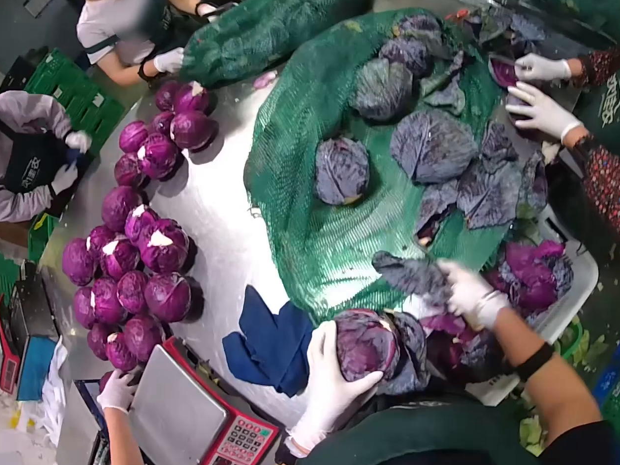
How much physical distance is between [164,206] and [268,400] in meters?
0.570

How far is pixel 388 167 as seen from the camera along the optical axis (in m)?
0.622

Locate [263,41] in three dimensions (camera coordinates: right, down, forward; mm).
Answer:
(-148, -551, 749)

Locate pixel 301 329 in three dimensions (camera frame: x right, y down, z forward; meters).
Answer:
(-0.019, 0.186, 0.566)

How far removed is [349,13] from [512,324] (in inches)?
35.54

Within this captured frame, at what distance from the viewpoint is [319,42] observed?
24.58 inches

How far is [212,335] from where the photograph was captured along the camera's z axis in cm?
64.4

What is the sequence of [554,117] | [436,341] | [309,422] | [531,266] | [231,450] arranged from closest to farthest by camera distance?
[309,422] < [554,117] < [231,450] < [531,266] < [436,341]

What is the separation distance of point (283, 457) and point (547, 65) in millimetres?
929

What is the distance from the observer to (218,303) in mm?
658

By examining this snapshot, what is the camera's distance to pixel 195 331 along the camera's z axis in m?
0.667

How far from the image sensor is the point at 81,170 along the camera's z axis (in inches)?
40.38

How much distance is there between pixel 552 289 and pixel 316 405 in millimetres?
803

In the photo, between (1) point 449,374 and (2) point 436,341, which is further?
(2) point 436,341

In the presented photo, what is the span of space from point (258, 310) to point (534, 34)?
44.18 inches

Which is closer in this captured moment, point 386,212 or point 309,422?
point 309,422

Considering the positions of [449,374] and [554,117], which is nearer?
[554,117]

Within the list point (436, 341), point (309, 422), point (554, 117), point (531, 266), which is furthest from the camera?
point (436, 341)

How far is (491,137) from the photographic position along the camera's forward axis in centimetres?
54.1

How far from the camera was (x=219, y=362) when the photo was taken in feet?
2.040

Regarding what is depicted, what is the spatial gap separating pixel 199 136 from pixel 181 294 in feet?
1.368

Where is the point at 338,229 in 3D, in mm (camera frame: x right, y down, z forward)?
(59, -6, 622)

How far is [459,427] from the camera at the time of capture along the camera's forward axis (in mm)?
227
